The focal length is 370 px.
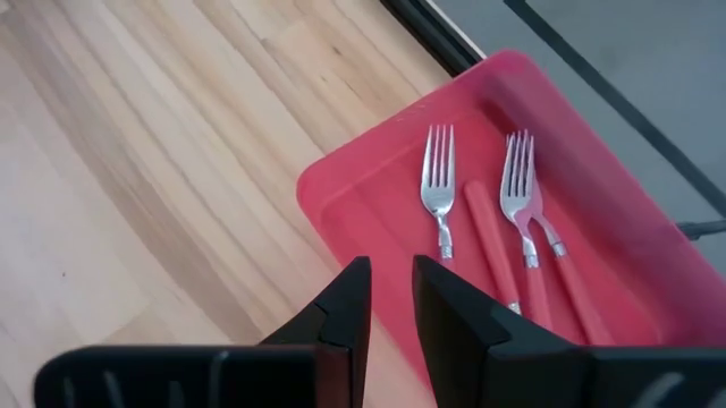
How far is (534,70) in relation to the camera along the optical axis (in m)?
0.25

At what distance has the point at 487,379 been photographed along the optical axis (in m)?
0.06

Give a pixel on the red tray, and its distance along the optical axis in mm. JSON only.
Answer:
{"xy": [475, 245], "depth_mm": 278}

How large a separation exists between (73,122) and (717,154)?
1832mm

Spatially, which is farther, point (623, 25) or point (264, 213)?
point (623, 25)

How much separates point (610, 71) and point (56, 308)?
1700mm

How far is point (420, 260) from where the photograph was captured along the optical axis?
10.5 centimetres

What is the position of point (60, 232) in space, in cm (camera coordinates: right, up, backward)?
(-21.1, -1.9, -25.6)

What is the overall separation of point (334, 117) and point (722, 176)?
1641 mm

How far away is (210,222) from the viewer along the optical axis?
26.7cm

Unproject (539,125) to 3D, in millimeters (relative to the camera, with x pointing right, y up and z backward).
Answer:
(129, 59, -266)

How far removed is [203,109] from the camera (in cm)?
28.9

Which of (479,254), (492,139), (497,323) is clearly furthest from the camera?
(492,139)

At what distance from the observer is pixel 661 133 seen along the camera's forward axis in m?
1.32

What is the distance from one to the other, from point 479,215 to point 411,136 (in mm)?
80

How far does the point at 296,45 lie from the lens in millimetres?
311

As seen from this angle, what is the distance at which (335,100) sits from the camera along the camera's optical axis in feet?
0.99

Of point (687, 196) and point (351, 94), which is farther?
point (687, 196)
